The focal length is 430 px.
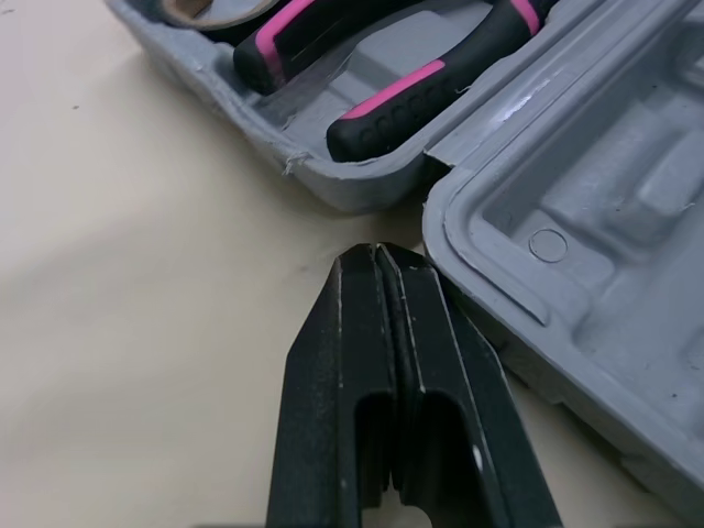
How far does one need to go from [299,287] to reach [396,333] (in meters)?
0.045

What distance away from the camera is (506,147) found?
0.087 meters

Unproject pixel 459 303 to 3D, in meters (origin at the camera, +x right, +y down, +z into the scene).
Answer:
(0.019, 0.007, 0.077)

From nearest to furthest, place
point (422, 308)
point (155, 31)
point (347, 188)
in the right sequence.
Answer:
point (422, 308) → point (347, 188) → point (155, 31)

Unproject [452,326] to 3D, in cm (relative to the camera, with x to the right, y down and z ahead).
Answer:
(1.5, 1.0, 6.4)

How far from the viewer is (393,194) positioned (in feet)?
0.305

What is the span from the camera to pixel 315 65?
5.45 inches

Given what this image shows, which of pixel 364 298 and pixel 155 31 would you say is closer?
pixel 364 298

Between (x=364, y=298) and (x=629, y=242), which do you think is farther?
(x=629, y=242)

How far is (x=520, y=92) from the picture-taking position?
9.5 cm

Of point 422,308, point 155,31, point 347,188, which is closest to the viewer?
point 422,308

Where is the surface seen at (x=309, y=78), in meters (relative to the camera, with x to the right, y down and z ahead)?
(-0.013, -0.058, 0.136)

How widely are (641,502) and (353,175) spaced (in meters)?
0.081

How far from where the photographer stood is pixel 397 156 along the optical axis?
0.089 meters

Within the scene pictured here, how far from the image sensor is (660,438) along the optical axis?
61 mm

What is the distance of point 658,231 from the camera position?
0.313 feet

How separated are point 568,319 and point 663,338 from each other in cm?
3.0

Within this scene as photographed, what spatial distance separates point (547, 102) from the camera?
0.093 m

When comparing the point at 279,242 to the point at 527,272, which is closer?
the point at 527,272

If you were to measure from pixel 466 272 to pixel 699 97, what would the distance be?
9.6cm

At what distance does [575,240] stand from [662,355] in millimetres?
29

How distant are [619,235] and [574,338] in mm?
35

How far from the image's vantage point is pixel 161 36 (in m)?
0.123
